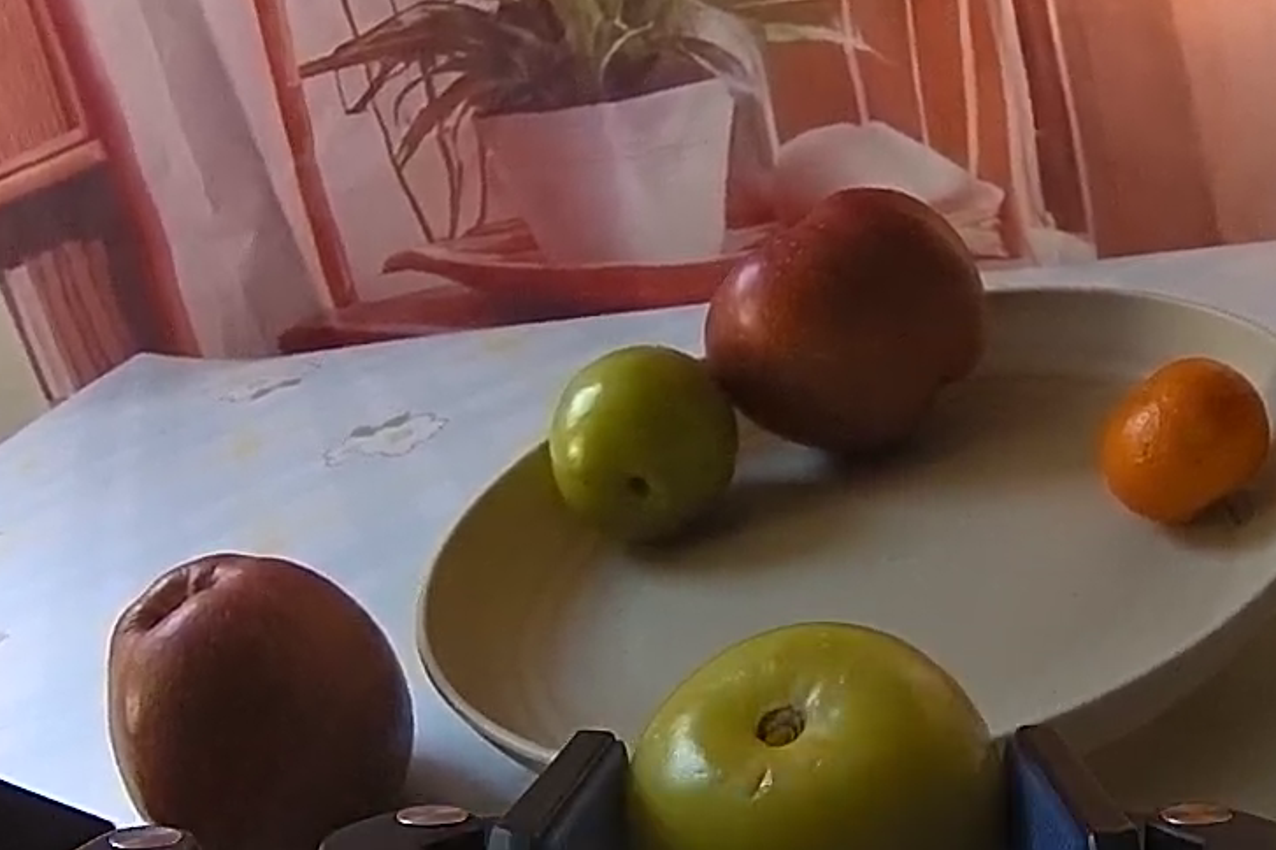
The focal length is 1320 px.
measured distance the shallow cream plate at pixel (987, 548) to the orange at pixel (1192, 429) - 5.3 cm.
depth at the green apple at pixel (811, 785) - 12.4 cm.
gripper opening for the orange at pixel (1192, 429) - 3.6 cm.
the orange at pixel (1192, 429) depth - 25.3 cm.
